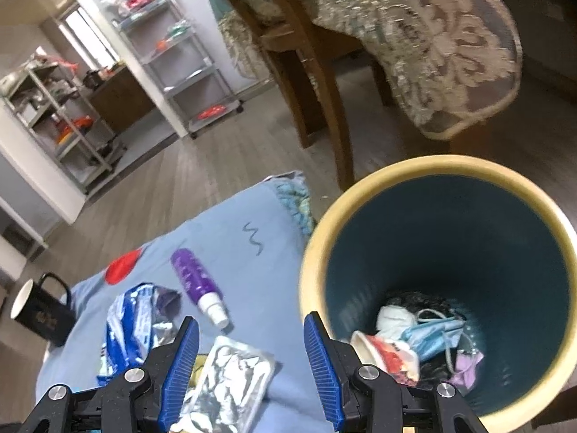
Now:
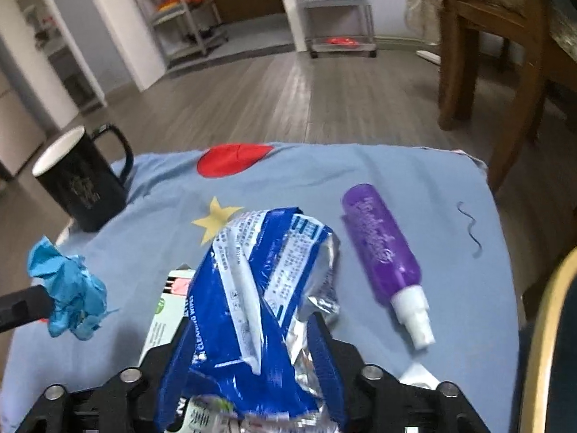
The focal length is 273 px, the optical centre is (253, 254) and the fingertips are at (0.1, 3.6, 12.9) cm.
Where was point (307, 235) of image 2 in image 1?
[147, 294]
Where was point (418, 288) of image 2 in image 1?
[209, 294]
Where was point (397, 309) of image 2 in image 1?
[203, 311]
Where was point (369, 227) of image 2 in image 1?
[180, 274]
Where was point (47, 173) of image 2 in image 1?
[20, 314]
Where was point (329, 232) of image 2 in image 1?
[155, 288]
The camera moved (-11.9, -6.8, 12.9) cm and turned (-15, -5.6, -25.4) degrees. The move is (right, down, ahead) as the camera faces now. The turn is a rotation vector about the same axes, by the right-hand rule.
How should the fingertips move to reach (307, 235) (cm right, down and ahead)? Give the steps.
Same point in image 1: (147, 294)
Lens distortion: too large to triangulate
Depth by eye: about 17.0 cm
Right of the camera = (x - centre x) * depth / focal length = (307 - 253) * 17.0 / 273 = 3.4 cm
Down from the camera = (y - centre y) * depth / focal length = (235 - 254) * 17.0 / 273 = -1.2 cm
From the fingertips = (right, down, depth) - fingertips = (3.4, -1.2, 17.0) - (0.1, 3.6, 12.9) = (3.3, -4.8, 4.1) cm
Would the fingertips close on that exact spot? no
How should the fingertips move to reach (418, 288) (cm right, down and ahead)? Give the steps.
Same point in image 1: (209, 294)
Lens distortion: too large to triangulate
Depth by eye: about 14.6 cm
Right of the camera: about 10.2 cm
Down from the camera: about 2.1 cm
From the fingertips = (right, down, depth) - fingertips = (10.2, 2.1, 14.6) - (0.1, 3.6, 12.9) = (10.1, -1.5, 1.7) cm
Would the fingertips close on that exact spot? no
